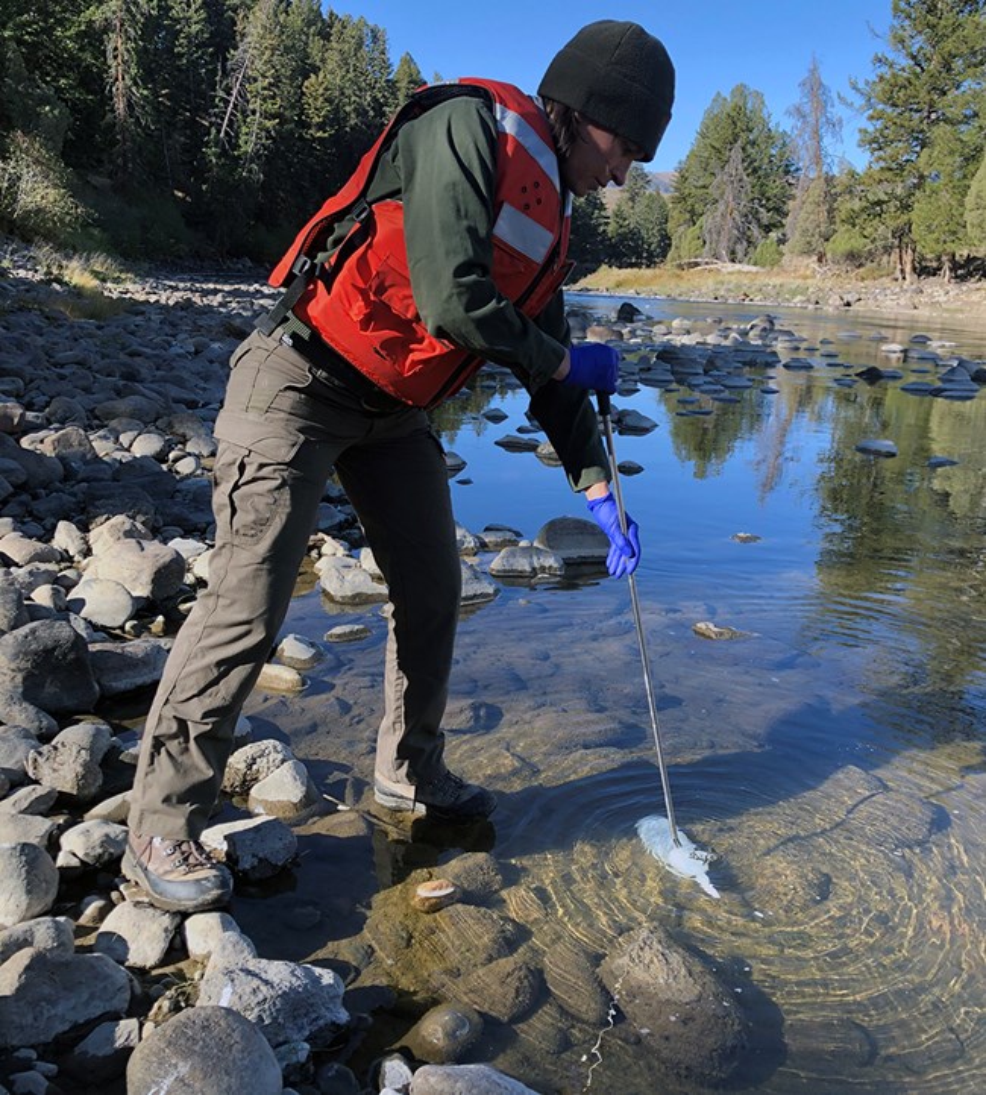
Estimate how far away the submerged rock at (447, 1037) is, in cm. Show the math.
Edges: (404, 1037), (480, 1037)
Real span ≈ 19.7 cm
Span in the image = 480 − 404 = 76 px
Focal length ≈ 990 px
Distance from the camera = focal length × real span ÷ span in the image = 990 × 19.7 ÷ 76 = 256.6 cm
